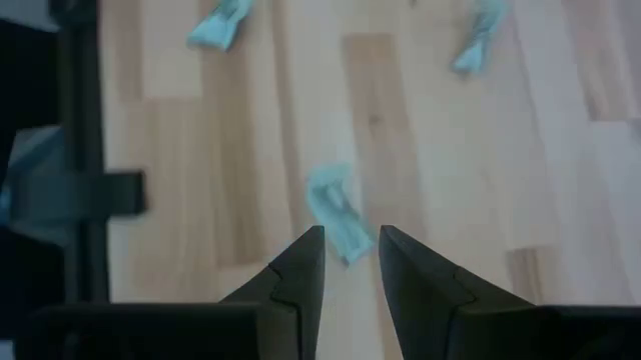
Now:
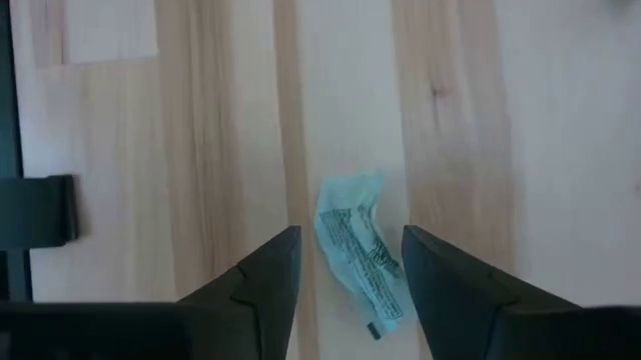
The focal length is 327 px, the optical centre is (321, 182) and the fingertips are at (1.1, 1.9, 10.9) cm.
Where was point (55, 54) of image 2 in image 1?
[134, 92]
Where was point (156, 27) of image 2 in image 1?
[202, 78]
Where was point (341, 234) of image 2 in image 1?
[323, 200]
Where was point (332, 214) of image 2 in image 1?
[317, 188]
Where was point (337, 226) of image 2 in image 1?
[321, 195]
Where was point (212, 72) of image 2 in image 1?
[238, 106]
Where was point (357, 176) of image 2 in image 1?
[330, 166]
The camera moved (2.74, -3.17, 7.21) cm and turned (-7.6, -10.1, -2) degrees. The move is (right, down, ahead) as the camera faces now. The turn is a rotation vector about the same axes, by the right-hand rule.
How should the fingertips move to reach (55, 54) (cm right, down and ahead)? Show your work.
Same point in image 1: (134, 92)
Lens distortion: small
Corrected for the turn = (134, 92) rotated by (7.6, 10.1, 2) degrees = (201, 47)
Disparity in x = 201 - 55 = 146 px
Pixels from centre = 201 - 321 = -120 px
Depth = (focal length · move right - pixels from centre · move ahead) / disparity = (327 · 2.74 - (-120) · 7.21) / 146 = (895.98 - (-865.2)) / 146 = 1761.18 / 146 = 12.1 cm
Right of the camera ≈ -10.0 cm
Down from the camera ≈ -4.8 cm
Offset = (right, down, depth) - fingertips = (-10.0, -4.8, 12.1) - (1.1, 1.9, 10.9) = (-11.1, -6.7, 1.2) cm
Is that point where the fingertips would close? no
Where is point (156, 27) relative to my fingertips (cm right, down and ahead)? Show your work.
Same point in image 1: (202, 78)
Lens distortion: small
Corrected for the turn = (202, 78) rotated by (7.6, 10.1, 2) degrees = (264, 31)
Disparity in x = 264 - 156 = 108 px
Pixels from centre = 264 - 321 = -57 px
Depth = (focal length · move right - pixels from centre · move ahead) / disparity = (327 · 2.74 - (-57) · 7.21) / 108 = (895.98 - (-410.97)) / 108 = 1306.95 / 108 = 12.1 cm
Right of the camera = (x - centre x) · depth / focal length = (156 - 321) · 12.1 / 327 = -6.1 cm
Down from the camera = (y - centre y) · depth / focal length = (27 - 182) · 12.1 / 327 = -5.7 cm
Offset = (right, down, depth) - fingertips = (-6.1, -5.7, 12.1) - (1.1, 1.9, 10.9) = (-7.2, -7.6, 1.2) cm
Is that point where the fingertips would close? no
